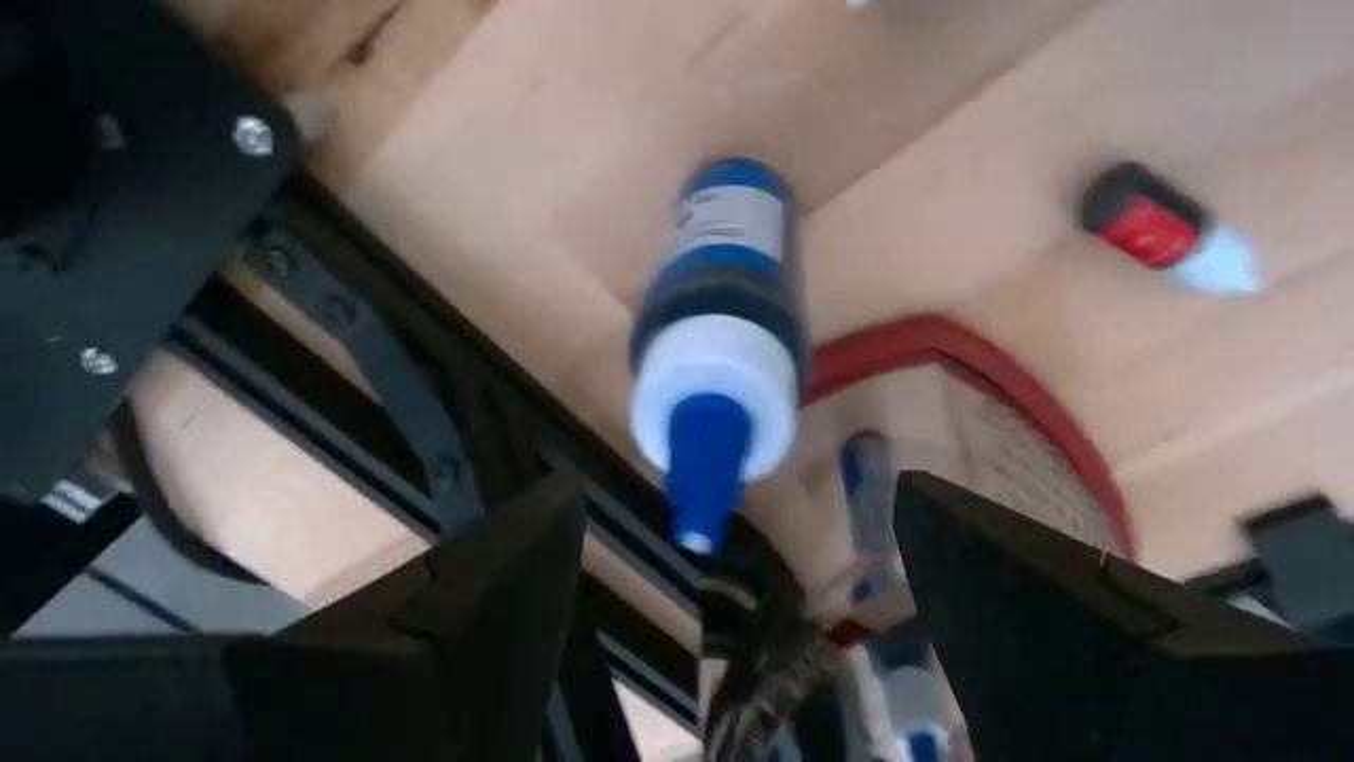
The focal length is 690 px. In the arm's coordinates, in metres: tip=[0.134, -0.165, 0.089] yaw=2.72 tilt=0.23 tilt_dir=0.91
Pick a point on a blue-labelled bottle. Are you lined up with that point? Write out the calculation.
Blue-labelled bottle: at (722, 337)
Going straight down, the gripper lands at: (745, 504)
Offset right in the picture ≈ -0.005 m
Offset up in the picture ≈ 0.021 m
Picture right, in the arm's axes = (cos(yaw), sin(yaw)) = (cos(2.72), sin(2.72)) = (-0.912, 0.409)
Picture up, in the arm's axes = (-sin(yaw), cos(yaw)) = (-0.409, -0.912)
Move = offset right × picture right + offset up × picture up = -0.005 × (-0.912, 0.409) + 0.021 × (-0.409, -0.912) = (-0.004, -0.021) m
Goal = tip + move = (0.134, -0.165) + (-0.004, -0.021) = (0.130, -0.186) m
Distance to move = √((-0.004)² + (-0.021)²) = 0.021 m
Lined up (within 0.02 m)? 0.021 ≥ 0.02, so no
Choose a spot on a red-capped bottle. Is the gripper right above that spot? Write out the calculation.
Red-capped bottle: at (1145, 219)
Going straight down, the gripper lands at: (745, 504)
Offset right in the picture ≈ 0.102 m
Offset up in the picture ≈ 0.017 m
Picture right, in the arm's axes = (cos(yaw), sin(yaw)) = (cos(2.72), sin(2.72)) = (-0.912, 0.409)
Picture up, in the arm's axes = (-sin(yaw), cos(yaw)) = (-0.409, -0.912)
Move = offset right × picture right + offset up × picture up = 0.102 × (-0.912, 0.409) + 0.017 × (-0.409, -0.912) = (-0.100, 0.026) m
Goal = tip + move = (0.134, -0.165) + (-0.100, 0.026) = (0.034, -0.139) m
Distance to move = √((-0.100)² + 0.026²) = 0.103 m
Lined up (within 0.02 m)? 0.103 ≥ 0.02, so no
